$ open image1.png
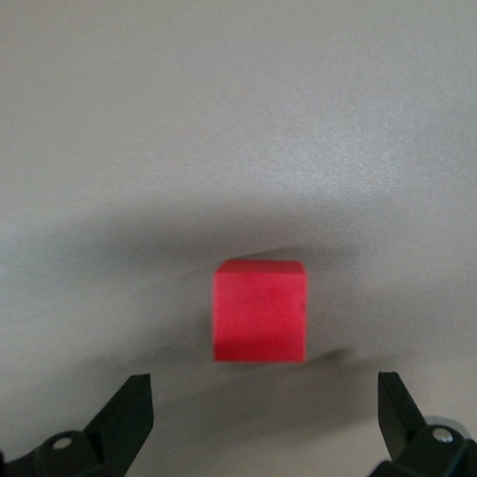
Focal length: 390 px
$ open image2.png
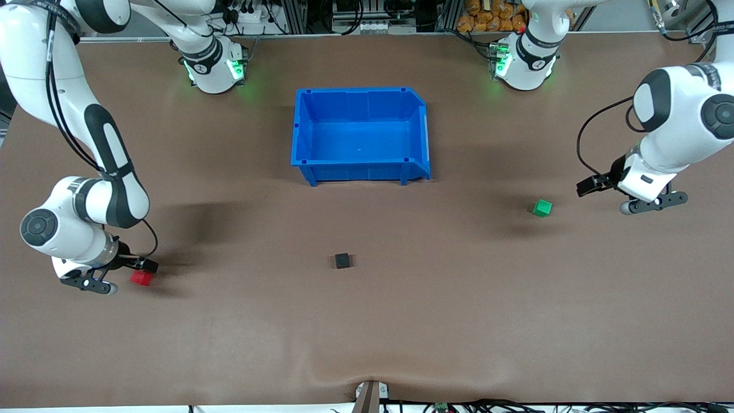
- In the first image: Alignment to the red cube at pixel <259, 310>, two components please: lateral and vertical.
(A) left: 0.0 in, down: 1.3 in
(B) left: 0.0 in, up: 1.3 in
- (B) left: 0.0 in, up: 1.3 in
